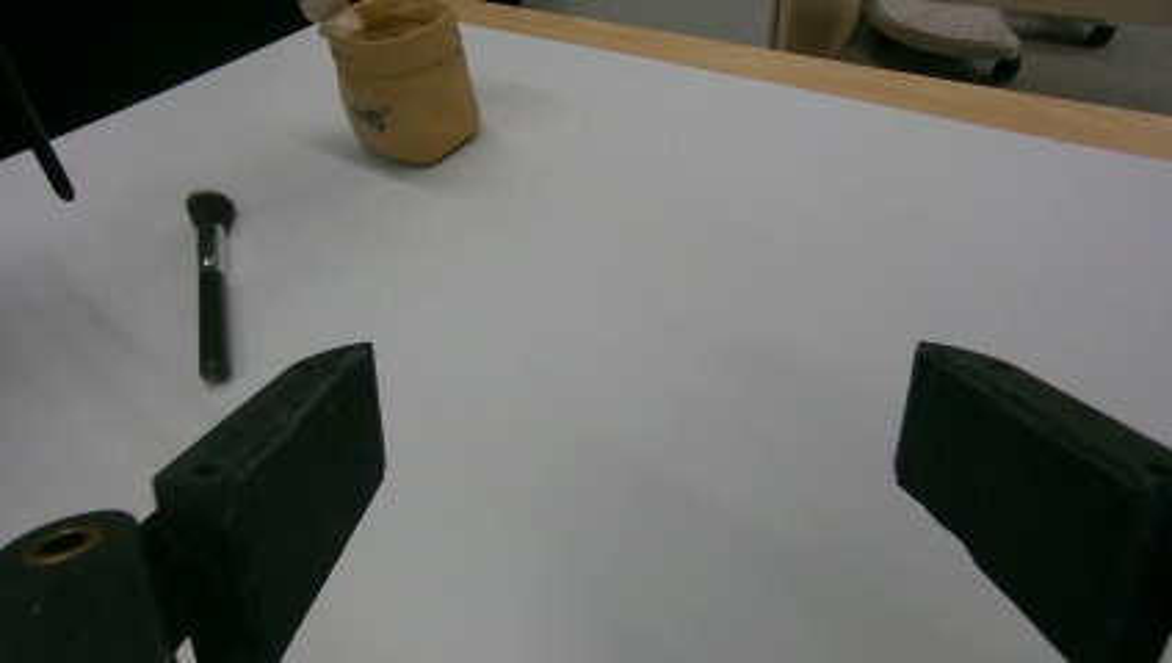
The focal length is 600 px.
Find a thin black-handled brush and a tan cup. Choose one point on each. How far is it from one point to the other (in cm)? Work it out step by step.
Thin black-handled brush: pixel (208, 205), depth ≈ 34.1 cm
Tan cup: pixel (396, 48), depth ≈ 31.9 cm
Offset across the image ≈ 13.9 cm
Depth offset = 34.1 − 31.9 = 2.2 cm
Total distance = √(offset across the image² + depth offset²) = √(13.9² + 2.2²) = 14.1 cm
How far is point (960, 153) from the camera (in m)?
0.33
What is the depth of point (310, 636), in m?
0.19
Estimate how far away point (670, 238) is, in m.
0.30
